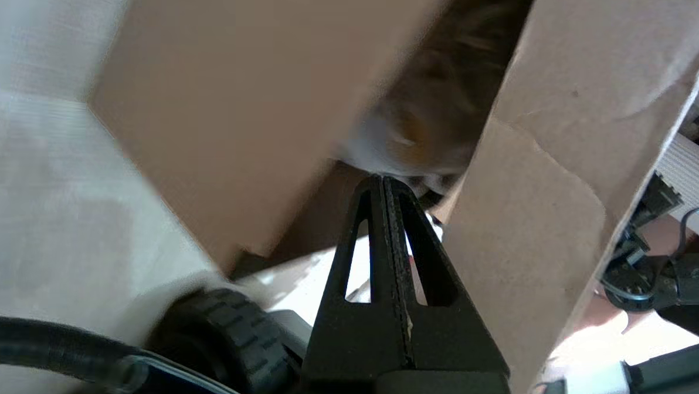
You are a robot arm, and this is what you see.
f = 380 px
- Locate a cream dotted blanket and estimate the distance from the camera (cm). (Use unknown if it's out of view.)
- unknown
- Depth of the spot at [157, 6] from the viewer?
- 16.7 cm
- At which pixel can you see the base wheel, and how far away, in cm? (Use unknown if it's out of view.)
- [225, 335], 34.4 cm
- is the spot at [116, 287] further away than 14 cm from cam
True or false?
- True
